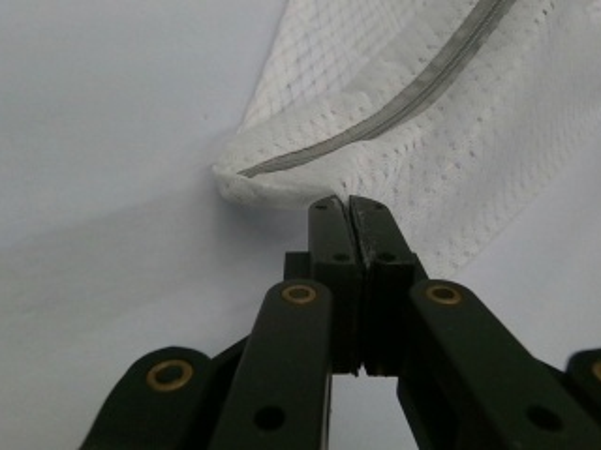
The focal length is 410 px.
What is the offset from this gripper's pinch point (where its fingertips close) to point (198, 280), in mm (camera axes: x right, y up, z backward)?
(-47, -13, -28)

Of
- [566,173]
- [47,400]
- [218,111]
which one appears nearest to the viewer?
[47,400]

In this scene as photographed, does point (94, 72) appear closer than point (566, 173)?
Yes

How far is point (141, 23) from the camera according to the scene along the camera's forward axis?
0.530ft

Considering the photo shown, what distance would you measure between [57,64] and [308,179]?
0.333 ft

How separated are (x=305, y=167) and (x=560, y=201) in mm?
160

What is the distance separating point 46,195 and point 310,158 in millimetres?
91

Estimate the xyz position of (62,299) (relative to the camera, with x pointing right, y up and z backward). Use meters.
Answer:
(-0.073, -0.023, -0.125)

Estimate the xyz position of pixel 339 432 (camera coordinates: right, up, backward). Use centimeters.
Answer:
(1.4, -7.3, -14.2)

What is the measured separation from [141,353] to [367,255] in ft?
0.274

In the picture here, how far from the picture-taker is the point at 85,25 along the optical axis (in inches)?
6.12

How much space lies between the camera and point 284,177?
0.452 ft

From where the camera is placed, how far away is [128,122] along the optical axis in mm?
148

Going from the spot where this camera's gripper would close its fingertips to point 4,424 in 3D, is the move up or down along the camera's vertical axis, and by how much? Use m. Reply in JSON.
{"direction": "down", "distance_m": 0.048}

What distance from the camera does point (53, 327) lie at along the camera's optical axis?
122mm

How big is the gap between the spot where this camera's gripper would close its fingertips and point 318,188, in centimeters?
2.8

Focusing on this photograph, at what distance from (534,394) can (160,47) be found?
0.167m

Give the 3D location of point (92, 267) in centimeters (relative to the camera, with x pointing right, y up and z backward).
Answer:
(-6.7, -1.4, -13.1)

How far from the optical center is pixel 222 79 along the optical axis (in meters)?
0.167

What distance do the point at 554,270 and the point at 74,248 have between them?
8.40 inches

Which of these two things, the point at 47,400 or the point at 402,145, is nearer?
the point at 47,400

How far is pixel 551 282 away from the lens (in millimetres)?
199

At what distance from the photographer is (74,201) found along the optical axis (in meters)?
0.135

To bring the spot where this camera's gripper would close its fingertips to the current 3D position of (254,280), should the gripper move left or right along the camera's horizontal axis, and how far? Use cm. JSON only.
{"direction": "left", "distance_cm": 2.8}

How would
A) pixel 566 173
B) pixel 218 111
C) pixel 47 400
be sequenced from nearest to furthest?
pixel 47 400, pixel 218 111, pixel 566 173

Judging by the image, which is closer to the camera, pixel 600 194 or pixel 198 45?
pixel 198 45

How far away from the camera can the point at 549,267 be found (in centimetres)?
20.1
